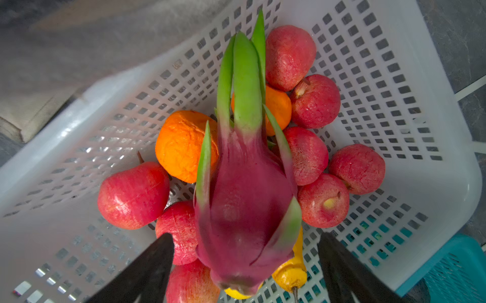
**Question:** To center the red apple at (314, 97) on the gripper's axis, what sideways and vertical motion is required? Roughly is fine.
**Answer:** right: 71 millimetres; up: 52 millimetres

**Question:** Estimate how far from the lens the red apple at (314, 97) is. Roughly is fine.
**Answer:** ~168 millimetres

